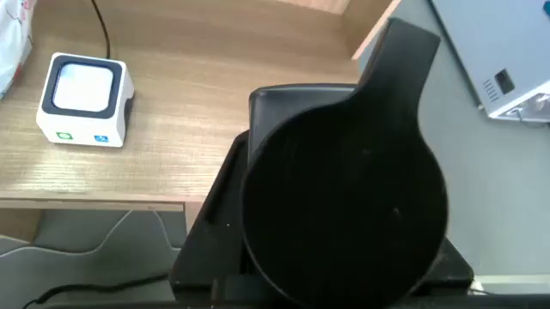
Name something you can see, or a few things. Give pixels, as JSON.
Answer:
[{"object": "black container", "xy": [344, 207]}]

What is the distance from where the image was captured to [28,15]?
414 mm
